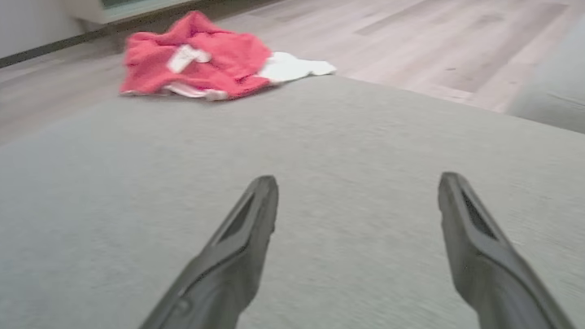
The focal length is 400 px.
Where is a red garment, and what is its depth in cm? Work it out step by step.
Pixel: (226, 74)
Edge pixels: (126, 50), (268, 56)
Size in the image = √((268 - 126)² + (56 - 50)²) = 142 px
Real size ≈ 18.8 cm
Depth = focal length · real size / size in the image = 400 · 18.8 / 142 = 53.0 cm
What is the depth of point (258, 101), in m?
0.453
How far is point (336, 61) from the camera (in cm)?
156.4
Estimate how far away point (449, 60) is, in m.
1.510
